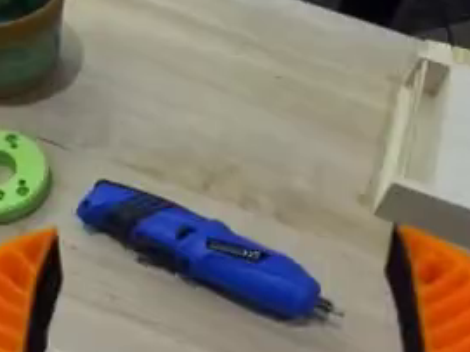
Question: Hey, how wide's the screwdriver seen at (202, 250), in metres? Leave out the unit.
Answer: 0.052

